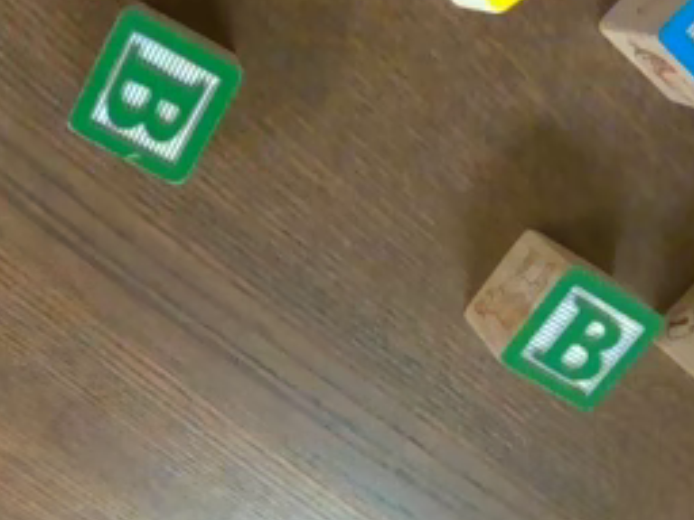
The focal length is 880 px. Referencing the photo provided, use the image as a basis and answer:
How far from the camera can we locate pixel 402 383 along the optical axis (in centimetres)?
26.1

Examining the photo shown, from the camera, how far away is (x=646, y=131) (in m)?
0.248

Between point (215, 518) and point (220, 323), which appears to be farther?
point (215, 518)

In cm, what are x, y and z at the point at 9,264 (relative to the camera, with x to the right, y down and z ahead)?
(-9.2, 0.1, 23.0)

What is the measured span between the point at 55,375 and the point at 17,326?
18mm

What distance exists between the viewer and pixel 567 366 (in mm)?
232

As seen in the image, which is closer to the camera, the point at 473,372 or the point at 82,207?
the point at 82,207

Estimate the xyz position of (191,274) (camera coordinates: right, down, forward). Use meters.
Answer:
(-0.043, 0.004, 0.240)

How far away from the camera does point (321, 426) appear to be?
0.261m

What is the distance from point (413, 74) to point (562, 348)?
7.8 cm

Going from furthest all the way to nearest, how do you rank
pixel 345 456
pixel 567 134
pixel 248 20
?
pixel 345 456
pixel 567 134
pixel 248 20

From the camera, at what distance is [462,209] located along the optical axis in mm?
247

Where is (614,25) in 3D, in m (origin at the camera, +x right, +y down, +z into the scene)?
(0.062, -0.056, 0.229)

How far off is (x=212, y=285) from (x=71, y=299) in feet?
0.130

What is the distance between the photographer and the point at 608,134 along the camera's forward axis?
0.246 meters

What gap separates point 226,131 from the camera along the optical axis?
0.230 meters

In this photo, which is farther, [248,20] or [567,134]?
[567,134]

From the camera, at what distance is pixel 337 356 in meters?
0.255

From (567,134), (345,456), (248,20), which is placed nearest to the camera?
(248,20)

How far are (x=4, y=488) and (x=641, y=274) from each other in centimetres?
19.4

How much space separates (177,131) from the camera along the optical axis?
197 mm

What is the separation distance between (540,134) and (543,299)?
0.046 meters

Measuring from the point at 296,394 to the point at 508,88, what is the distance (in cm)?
10.0
